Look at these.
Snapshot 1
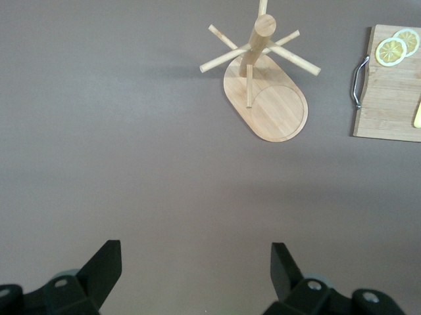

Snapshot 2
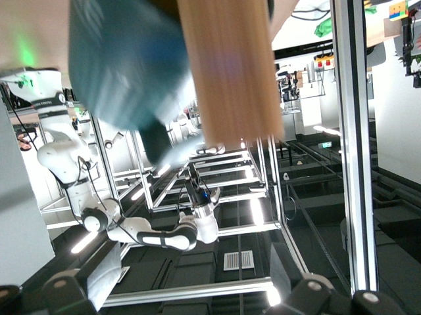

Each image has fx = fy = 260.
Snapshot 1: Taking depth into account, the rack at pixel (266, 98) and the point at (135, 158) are 334 mm apart.
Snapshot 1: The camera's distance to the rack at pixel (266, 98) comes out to 572 mm.
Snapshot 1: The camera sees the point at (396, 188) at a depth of 605 mm.
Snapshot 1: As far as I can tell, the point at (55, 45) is 566 mm from the camera.
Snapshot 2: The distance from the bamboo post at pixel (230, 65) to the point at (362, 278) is 672 mm.
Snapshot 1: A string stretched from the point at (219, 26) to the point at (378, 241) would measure 638 mm.
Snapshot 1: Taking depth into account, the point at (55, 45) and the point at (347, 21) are 649 mm apart.
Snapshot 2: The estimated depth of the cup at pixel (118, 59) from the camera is 116 mm.
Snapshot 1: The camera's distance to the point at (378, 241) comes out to 627 mm.
